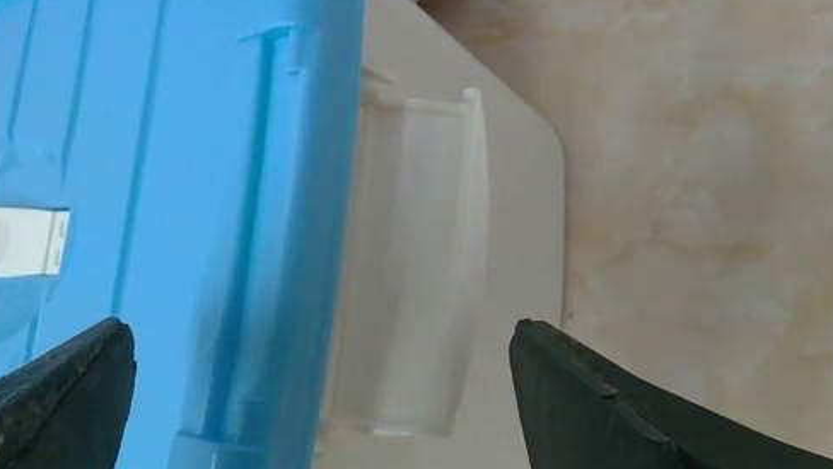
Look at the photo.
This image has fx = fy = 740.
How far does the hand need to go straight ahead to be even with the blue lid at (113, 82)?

3.5 inches from the fingertips.

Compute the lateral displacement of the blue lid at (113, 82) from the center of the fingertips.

It comes to 2.5 inches to the left.

